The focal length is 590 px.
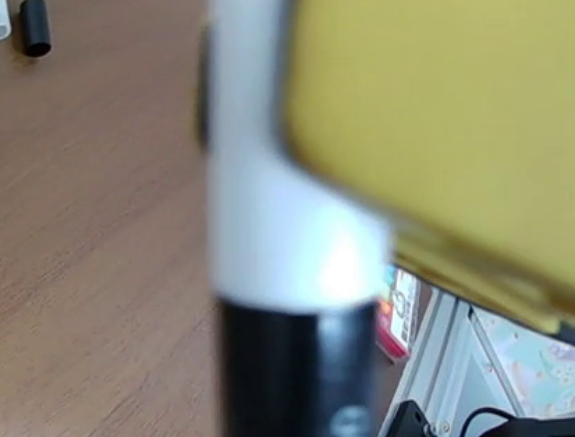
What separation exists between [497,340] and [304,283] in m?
0.66

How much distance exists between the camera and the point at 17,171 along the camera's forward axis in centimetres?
25.4

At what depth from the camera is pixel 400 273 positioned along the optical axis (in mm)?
488

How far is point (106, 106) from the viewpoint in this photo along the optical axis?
0.32 m

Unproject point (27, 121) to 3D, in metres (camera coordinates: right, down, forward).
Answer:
(-0.129, -0.047, 0.268)

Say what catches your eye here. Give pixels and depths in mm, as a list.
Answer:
- white cap (261, 180): 41 mm

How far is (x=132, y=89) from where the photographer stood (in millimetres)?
337

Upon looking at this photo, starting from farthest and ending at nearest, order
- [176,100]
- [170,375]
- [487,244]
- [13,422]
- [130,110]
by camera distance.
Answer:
[176,100] → [130,110] → [170,375] → [13,422] → [487,244]

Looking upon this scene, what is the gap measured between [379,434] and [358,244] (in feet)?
1.32

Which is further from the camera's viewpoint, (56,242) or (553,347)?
(553,347)

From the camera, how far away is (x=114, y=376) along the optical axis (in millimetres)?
259

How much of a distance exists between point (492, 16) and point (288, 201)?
0.02m

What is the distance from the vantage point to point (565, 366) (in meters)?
0.62

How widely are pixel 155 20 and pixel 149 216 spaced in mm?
147

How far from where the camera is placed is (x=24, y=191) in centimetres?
25.5

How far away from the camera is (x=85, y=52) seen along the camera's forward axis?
12.43 inches

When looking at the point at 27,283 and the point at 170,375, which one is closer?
the point at 27,283

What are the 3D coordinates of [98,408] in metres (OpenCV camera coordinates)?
(-0.085, 0.086, 0.245)
